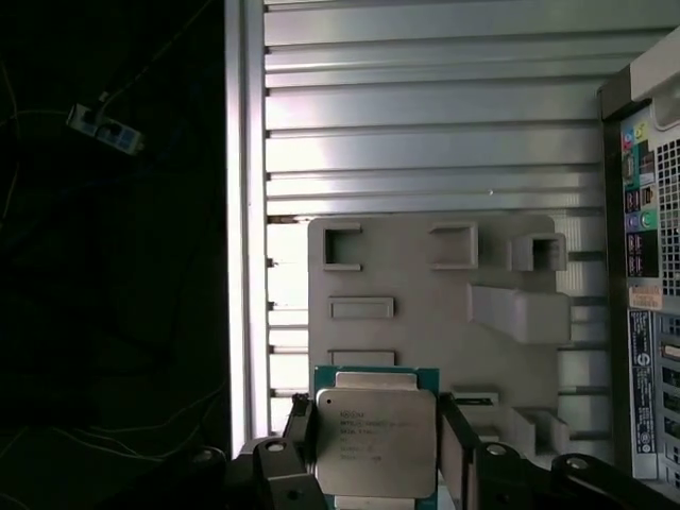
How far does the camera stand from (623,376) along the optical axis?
13.80 inches

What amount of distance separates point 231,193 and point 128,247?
992 mm

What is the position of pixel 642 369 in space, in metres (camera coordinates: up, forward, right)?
(-0.089, 0.349, 0.255)

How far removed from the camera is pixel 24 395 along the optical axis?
1.259 meters

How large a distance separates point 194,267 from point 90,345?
0.394 meters

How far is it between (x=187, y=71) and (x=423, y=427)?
1352 millimetres

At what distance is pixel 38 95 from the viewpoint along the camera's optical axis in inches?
49.68

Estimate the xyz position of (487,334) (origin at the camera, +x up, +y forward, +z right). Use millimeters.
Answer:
(-62, 369, 131)

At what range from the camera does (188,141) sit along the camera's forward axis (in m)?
1.240

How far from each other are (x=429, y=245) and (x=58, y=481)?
144.8 cm

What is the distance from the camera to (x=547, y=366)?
1.200ft

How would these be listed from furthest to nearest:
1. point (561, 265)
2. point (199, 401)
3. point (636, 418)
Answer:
point (199, 401)
point (636, 418)
point (561, 265)

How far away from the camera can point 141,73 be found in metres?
1.250

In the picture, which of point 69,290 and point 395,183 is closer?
point 395,183

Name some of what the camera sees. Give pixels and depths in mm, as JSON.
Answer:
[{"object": "ribbed table", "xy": [426, 106], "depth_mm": 381}, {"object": "grey fixture", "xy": [426, 307], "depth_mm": 372}, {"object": "cpu", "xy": [374, 441], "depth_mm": 144}]

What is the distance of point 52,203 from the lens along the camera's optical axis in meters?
1.249

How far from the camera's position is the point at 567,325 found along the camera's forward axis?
231 millimetres

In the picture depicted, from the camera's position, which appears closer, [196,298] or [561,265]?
[561,265]
